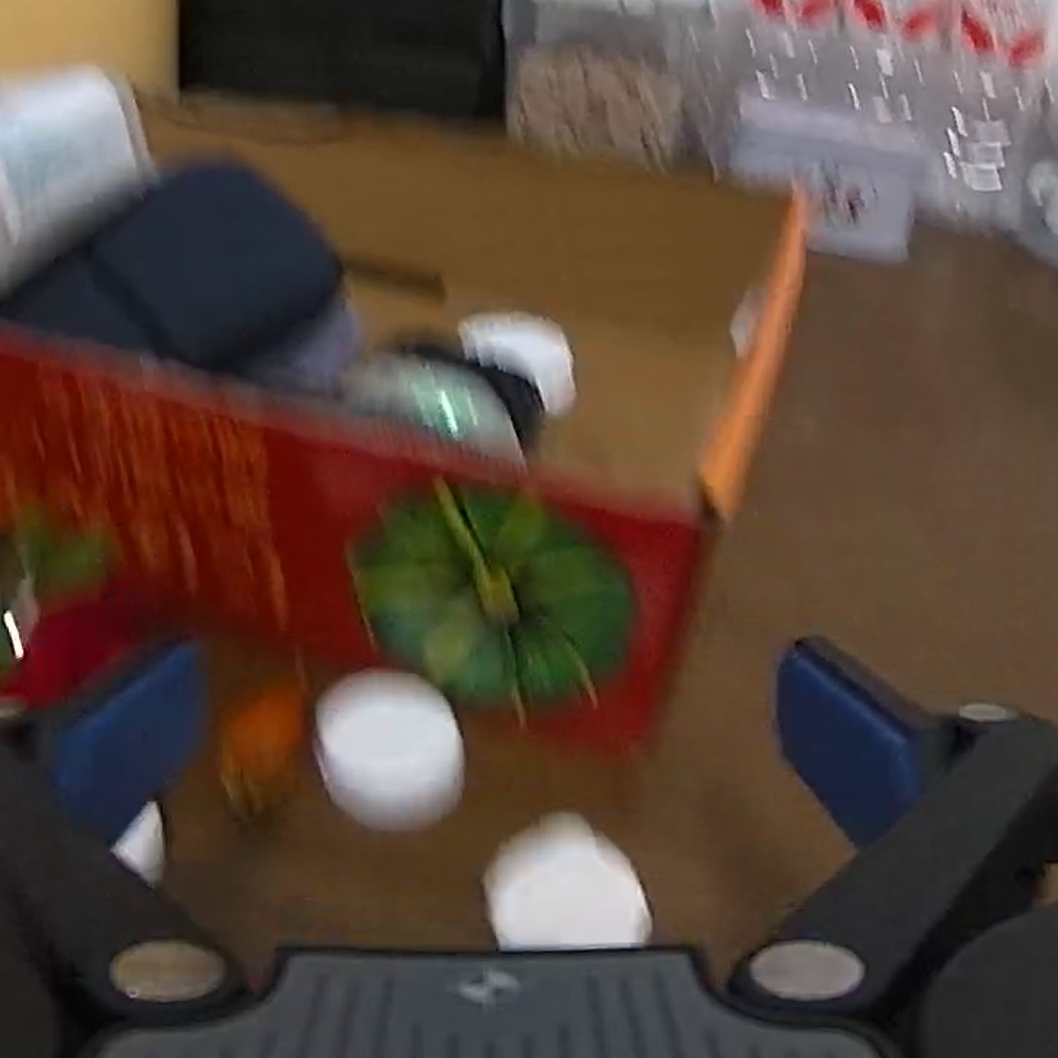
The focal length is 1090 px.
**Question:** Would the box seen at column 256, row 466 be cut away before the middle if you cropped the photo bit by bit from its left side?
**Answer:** yes

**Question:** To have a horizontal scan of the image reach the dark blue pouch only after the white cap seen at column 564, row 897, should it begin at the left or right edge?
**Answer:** right

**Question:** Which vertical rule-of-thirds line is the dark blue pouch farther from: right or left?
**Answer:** right

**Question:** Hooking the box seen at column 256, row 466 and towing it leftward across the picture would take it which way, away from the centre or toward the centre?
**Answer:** away from the centre

